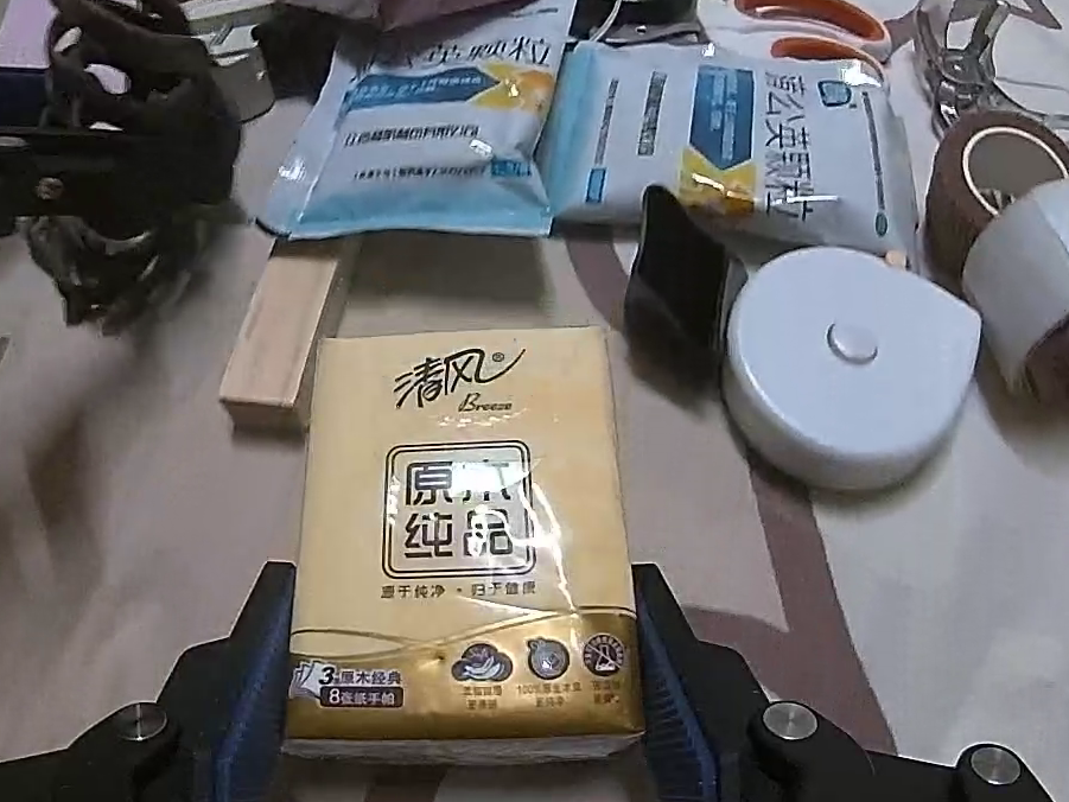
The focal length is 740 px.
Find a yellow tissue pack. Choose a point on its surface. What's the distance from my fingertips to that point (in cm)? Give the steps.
Where the fingertips would meet: at (468, 598), depth: about 12.9 cm
Yellow tissue pack: at (466, 587), depth: about 10.2 cm
Ahead = object depth - fingertip depth = 10.2 - 12.9 = -2.7 cm
Right of the fingertips: about -0.1 cm
Down from the fingertips: about -0.9 cm
Straight-line distance = sqrt(ahead^2 + right^2 + down^2) = sqrt((-2.7)^2 + (-0.1)^2 + (-0.9)^2) = 2.8 cm
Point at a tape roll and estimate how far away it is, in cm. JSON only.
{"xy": [993, 154], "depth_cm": 13.0}
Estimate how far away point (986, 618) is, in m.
0.11
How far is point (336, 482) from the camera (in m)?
0.11
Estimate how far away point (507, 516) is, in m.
0.11
